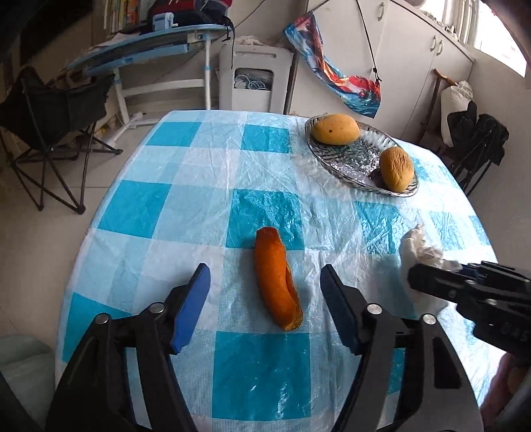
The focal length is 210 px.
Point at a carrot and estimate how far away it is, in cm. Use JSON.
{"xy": [275, 282], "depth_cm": 10.8}
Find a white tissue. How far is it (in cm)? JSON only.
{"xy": [414, 249], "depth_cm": 10.9}
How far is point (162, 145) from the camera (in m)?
0.19
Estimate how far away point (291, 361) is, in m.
0.09
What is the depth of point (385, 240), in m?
0.15
